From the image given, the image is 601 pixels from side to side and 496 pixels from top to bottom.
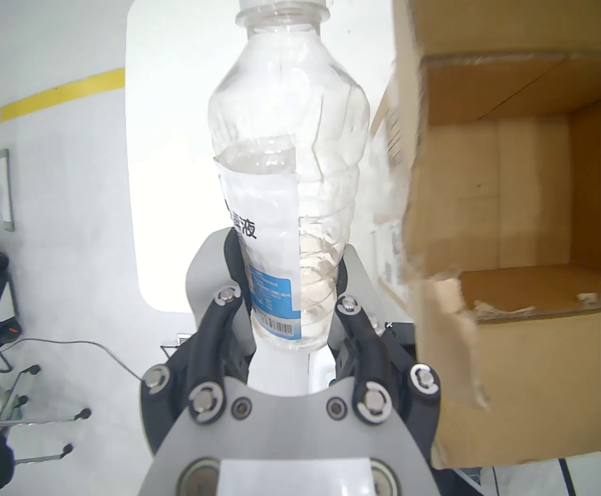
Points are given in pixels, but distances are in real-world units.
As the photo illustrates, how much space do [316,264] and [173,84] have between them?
44.3cm

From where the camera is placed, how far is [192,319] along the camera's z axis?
1.082 m

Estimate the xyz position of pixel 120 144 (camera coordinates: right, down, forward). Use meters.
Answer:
(-0.825, -0.502, 1.028)

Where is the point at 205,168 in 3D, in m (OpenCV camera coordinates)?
(-0.147, -0.138, 0.377)

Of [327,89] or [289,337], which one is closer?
[327,89]

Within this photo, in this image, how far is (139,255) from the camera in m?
0.413

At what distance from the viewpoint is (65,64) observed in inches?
39.87

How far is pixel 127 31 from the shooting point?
1.188ft

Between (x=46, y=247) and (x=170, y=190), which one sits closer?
(x=170, y=190)

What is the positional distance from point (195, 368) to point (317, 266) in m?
0.064

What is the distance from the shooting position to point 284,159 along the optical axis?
0.247 ft

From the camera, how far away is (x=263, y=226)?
0.088 m

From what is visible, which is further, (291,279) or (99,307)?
(99,307)

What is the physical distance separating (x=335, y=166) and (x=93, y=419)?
2028 mm

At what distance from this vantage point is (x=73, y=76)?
3.335 ft

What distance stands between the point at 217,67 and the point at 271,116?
1.309ft

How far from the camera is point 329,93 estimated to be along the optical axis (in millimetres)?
71
